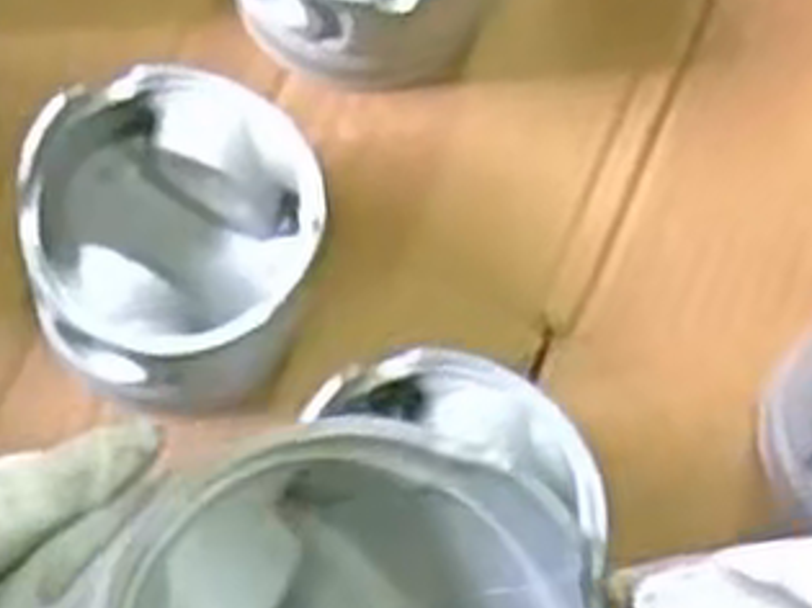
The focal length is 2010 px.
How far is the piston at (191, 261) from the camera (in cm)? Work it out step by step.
Edges: (171, 63), (171, 412)
Physical size ≈ 11.1 cm
Apparent size = 412 - 63 = 349 px
Distance from the camera = focal length * physical size / apparent size = 2010 * 11.1 / 349 = 63.9 cm
